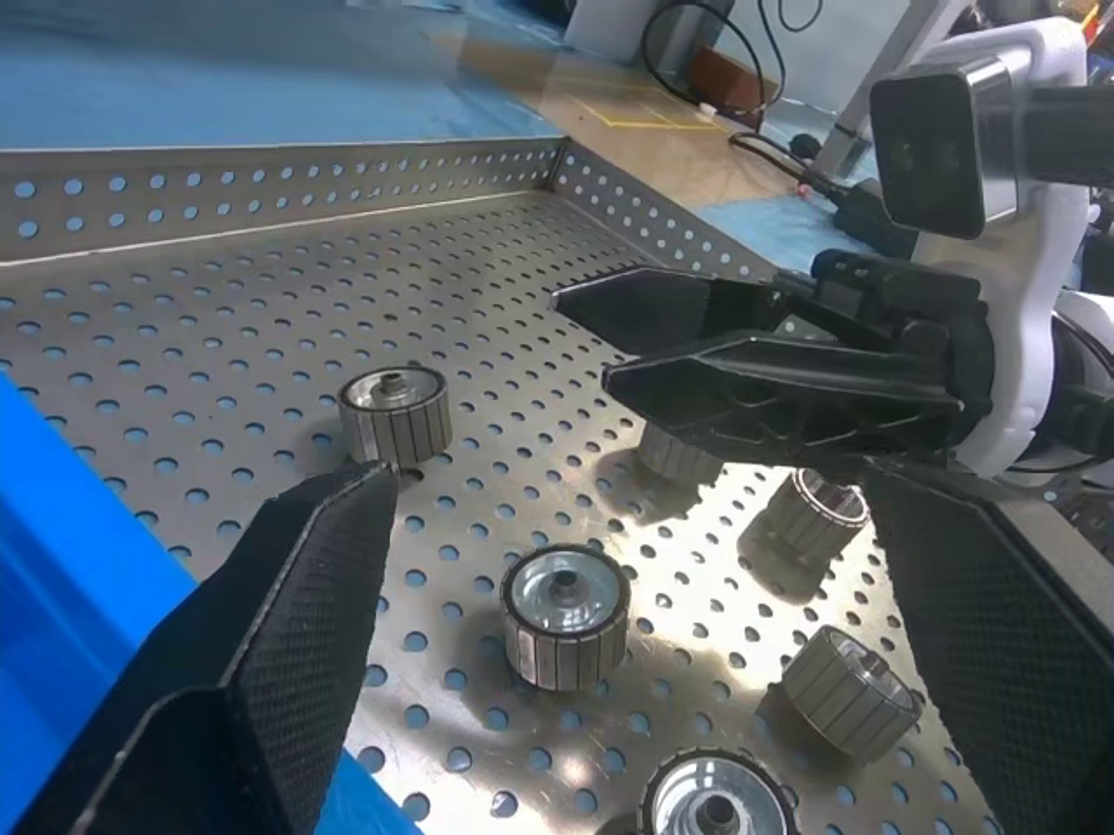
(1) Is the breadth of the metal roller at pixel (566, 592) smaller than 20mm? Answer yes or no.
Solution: No.
